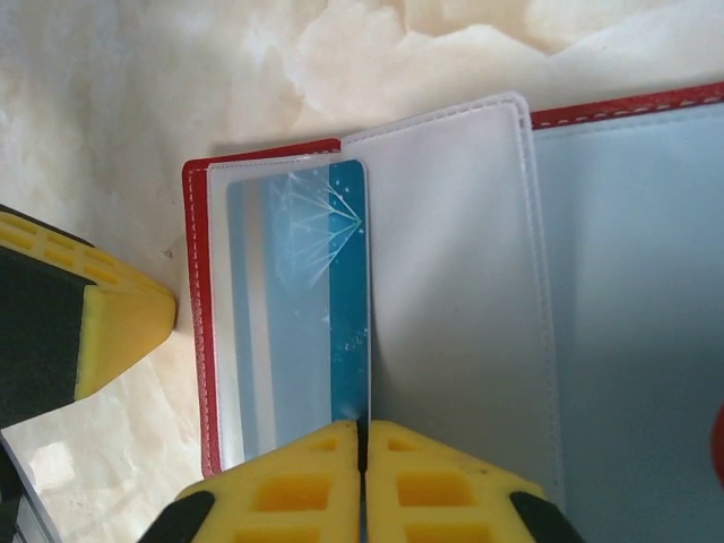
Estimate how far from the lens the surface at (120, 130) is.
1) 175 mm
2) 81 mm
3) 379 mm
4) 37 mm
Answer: 1) 175 mm
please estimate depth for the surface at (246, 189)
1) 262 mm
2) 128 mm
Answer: 2) 128 mm
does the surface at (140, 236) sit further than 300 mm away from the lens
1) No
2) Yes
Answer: 1) No
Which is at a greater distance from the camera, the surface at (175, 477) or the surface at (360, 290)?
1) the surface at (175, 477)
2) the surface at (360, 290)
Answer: 1) the surface at (175, 477)
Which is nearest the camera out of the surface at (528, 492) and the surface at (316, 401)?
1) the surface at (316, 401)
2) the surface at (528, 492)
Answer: 2) the surface at (528, 492)
